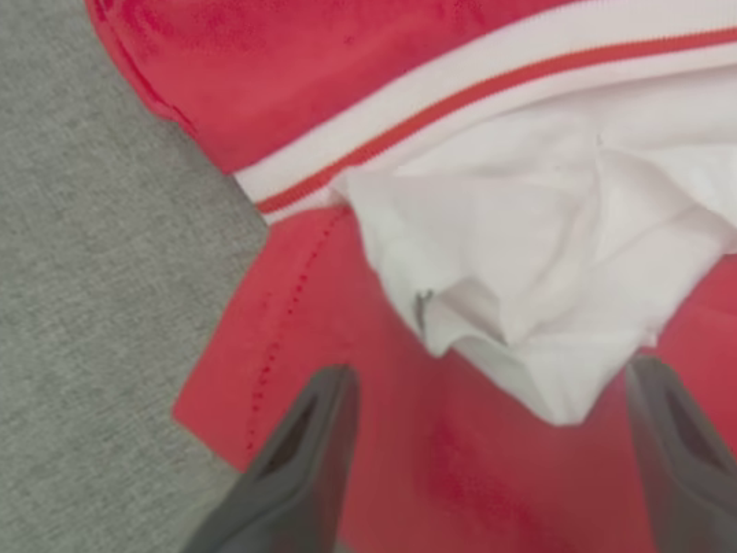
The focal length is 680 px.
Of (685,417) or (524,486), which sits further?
(524,486)

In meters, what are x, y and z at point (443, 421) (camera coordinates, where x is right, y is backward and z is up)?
(0.015, -0.137, -0.030)

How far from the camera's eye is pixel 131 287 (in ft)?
0.54

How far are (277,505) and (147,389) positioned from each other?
0.09 metres

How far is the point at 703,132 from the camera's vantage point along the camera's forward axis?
13.5cm

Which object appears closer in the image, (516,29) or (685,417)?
(685,417)

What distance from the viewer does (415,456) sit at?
0.14 m

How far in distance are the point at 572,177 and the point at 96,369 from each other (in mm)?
109

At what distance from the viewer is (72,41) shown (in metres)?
0.19

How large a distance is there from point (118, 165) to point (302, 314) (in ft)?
0.23

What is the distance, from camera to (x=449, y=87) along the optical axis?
5.88 inches

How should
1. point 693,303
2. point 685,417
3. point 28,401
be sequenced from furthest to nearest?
point 28,401 > point 693,303 > point 685,417

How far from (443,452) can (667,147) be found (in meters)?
0.08

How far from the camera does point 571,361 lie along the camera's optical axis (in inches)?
4.49

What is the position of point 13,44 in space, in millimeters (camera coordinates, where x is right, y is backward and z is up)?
(-85, -188, 56)

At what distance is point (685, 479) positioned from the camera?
2.88 inches

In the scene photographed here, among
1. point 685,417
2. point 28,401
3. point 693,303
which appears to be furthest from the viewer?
point 28,401

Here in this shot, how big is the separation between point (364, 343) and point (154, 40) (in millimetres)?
84

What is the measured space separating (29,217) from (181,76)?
0.05m

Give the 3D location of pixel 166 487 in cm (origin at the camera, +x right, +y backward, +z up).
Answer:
(-4.2, -15.2, -4.5)

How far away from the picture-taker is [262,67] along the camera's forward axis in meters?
0.16

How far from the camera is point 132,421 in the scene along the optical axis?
15.5 cm

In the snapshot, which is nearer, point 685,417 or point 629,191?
point 685,417
